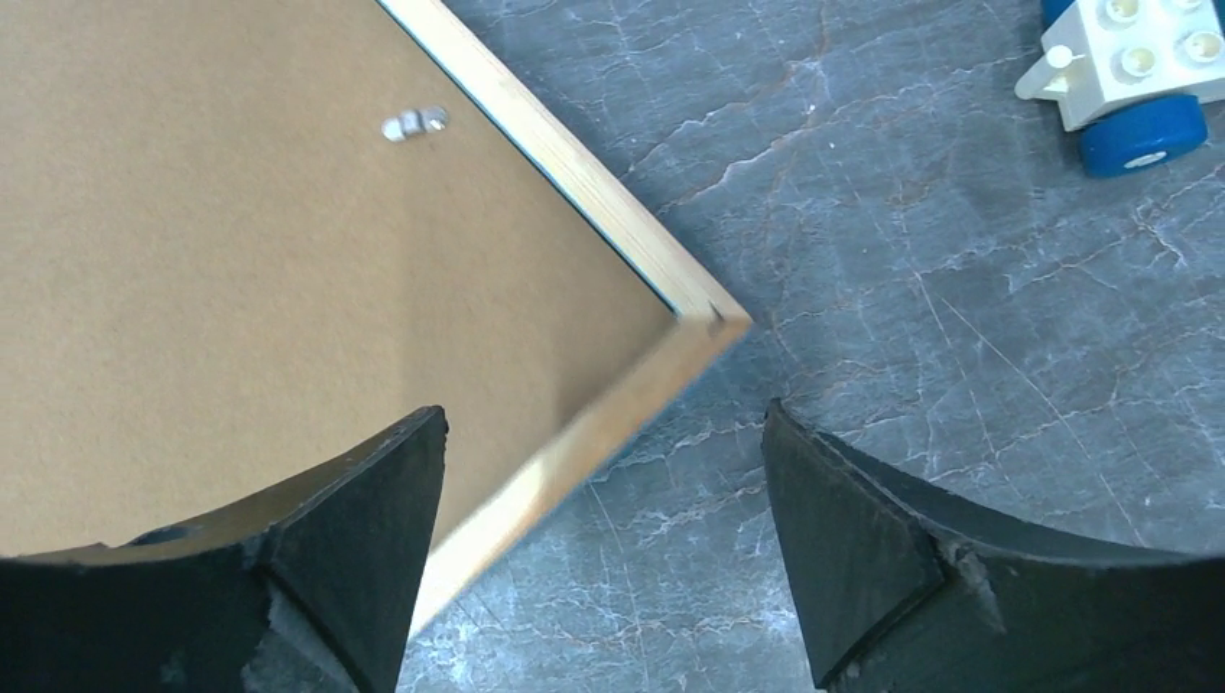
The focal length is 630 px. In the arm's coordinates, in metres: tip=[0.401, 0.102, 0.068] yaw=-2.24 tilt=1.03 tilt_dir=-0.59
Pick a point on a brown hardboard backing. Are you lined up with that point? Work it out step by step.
Brown hardboard backing: at (282, 277)
Going straight down, the gripper lands at: (619, 422)
Gap right in the picture ≈ -0.123 m
Gap up in the picture ≈ 0.052 m
Picture right, in the arm's axes = (cos(yaw), sin(yaw)) = (cos(-2.24), sin(-2.24)) = (-0.620, -0.784)
Picture up, in the arm's axes = (-sin(yaw), cos(yaw)) = (0.784, -0.620)
Move = gap right * picture right + gap up * picture up = -0.123 * (-0.620, -0.784) + 0.052 * (0.784, -0.620) = (0.117, 0.064) m
New position = tip + move = (0.401, 0.102) + (0.117, 0.064) = (0.518, 0.166) m
Length of the move = sqrt(0.117^2 + 0.064^2) = 0.133 m
Lined up (within 0.02 m)? 0.133 >= 0.02, so no
